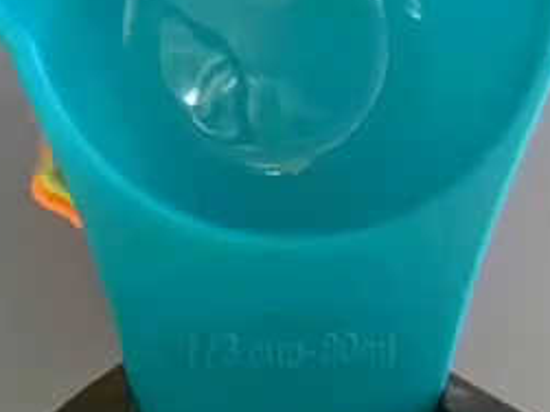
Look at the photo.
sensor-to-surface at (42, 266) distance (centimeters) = 21.3
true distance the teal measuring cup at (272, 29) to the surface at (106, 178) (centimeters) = 3.9
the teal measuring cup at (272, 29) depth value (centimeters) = 10.9
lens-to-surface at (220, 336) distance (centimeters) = 8.7
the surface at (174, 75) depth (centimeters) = 10.9
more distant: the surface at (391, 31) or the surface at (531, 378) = surface at (531, 378)
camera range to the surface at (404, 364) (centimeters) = 8.8
